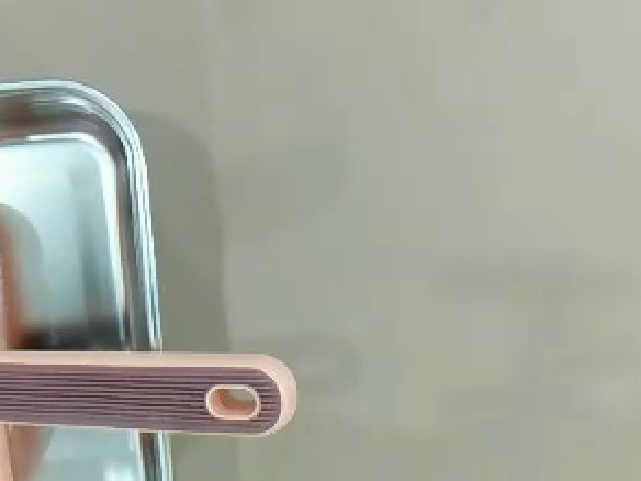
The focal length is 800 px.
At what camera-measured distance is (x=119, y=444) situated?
0.30 metres

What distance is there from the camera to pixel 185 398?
23.0cm

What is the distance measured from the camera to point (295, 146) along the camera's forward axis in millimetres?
315

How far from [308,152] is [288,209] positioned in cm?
2.4

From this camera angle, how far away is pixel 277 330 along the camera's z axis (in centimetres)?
31.8

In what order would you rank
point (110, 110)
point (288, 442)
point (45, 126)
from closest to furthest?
1. point (110, 110)
2. point (45, 126)
3. point (288, 442)

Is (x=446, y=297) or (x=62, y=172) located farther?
(x=446, y=297)

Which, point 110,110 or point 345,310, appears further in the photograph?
point 345,310

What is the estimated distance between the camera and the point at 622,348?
1.151ft

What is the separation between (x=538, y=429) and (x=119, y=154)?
8.51 inches

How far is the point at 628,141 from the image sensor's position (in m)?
0.35

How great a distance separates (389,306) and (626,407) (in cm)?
13.0

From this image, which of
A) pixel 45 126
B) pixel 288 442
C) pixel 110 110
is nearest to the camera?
pixel 110 110

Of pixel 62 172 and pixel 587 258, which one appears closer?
pixel 62 172

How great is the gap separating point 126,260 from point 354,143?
0.10 meters

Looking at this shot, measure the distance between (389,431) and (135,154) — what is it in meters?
0.16

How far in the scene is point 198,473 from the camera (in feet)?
1.03

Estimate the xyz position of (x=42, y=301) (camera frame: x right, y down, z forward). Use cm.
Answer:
(-10.8, 2.3, 29.6)

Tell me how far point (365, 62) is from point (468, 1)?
0.06 metres

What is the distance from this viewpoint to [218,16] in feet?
1.01

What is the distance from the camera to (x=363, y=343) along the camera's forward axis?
325 millimetres

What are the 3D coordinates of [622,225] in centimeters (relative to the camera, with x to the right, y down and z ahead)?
(13.8, -0.9, 34.7)

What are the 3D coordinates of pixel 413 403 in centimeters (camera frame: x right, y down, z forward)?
(4.0, 6.8, 33.1)
